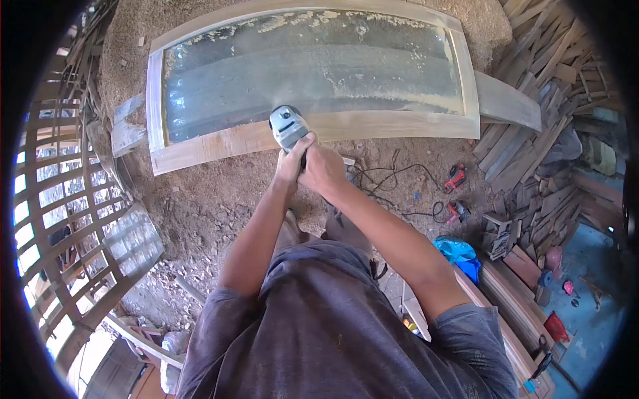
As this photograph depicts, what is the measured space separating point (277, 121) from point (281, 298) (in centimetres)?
34.9

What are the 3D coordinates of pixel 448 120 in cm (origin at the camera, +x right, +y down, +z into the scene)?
(39.1, -27.9, 53.1)

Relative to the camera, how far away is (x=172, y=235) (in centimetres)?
124.7

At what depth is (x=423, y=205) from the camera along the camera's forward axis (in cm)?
150.0

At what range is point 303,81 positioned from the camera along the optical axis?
0.468 metres

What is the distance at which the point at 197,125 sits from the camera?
46.7 centimetres

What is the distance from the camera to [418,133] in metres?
0.529

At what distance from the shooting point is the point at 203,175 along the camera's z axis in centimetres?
111.3

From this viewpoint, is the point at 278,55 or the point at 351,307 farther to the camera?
the point at 278,55

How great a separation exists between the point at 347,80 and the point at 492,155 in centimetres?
175.2

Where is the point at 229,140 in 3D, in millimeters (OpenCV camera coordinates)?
(-262, -180, 483)

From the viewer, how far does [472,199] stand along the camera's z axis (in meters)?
1.595

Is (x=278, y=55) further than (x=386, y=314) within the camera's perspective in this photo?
Yes

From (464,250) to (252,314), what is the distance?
1650 mm

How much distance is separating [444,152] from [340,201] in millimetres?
1436

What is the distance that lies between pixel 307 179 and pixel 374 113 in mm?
281

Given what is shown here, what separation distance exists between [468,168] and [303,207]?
146.7cm

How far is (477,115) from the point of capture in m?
0.524

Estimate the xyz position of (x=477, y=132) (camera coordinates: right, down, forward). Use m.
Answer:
(0.534, -0.268, 0.548)

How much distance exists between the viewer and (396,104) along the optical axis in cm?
51.0

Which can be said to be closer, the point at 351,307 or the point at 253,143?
the point at 351,307
